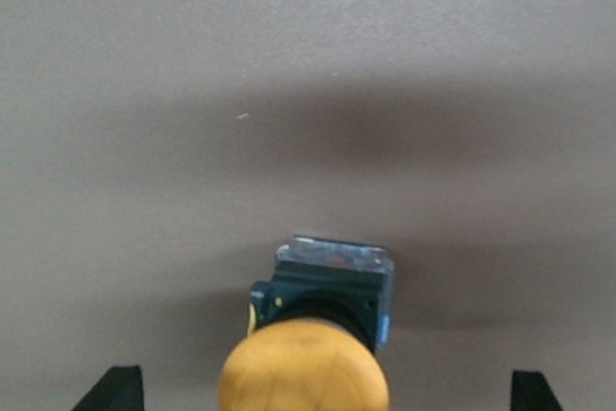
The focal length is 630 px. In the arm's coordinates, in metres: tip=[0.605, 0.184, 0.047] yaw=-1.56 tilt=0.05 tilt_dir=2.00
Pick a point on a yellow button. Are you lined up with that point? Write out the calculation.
Yellow button: at (303, 390)
Spot straight below the gripper: (333, 387)
Gap right in the image ≈ -0.004 m
Gap up in the image ≈ 0.013 m
Image right, in the arm's axes = (cos(yaw), sin(yaw)) = (cos(-1.56), sin(-1.56)) = (0.011, -1.000)
Image up, in the arm's axes = (-sin(yaw), cos(yaw)) = (1.000, 0.011)
Move = gap right × image right + gap up × image up = -0.004 × (0.011, -1.000) + 0.013 × (1.000, 0.011) = (0.013, 0.004) m
Goal = tip + move = (0.605, 0.184) + (0.013, 0.004) = (0.618, 0.188) m
Length of the move = √(0.013² + 0.004²) = 0.014 m
Lined up (within 0.02 m)? 0.014 < 0.02, so yes
